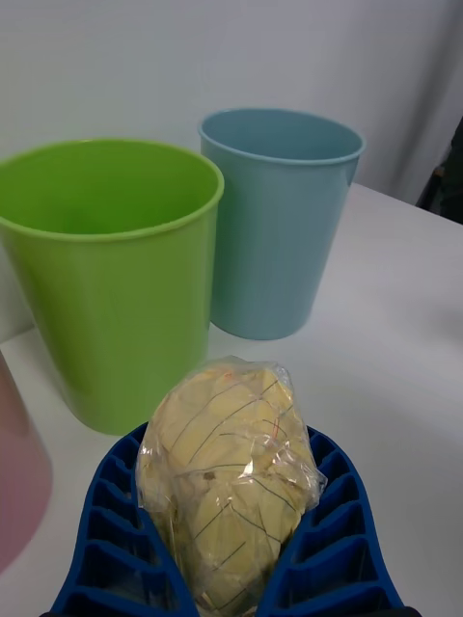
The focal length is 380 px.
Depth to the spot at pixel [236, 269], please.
Roughly 40.8 centimetres
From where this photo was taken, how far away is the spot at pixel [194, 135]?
Roughly 48.6 centimetres
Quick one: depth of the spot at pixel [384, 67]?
Roughly 72.2 centimetres
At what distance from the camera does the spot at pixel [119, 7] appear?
Roughly 35.0 centimetres
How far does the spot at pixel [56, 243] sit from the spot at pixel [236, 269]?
Roughly 22.1 centimetres
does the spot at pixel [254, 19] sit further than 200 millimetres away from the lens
Yes
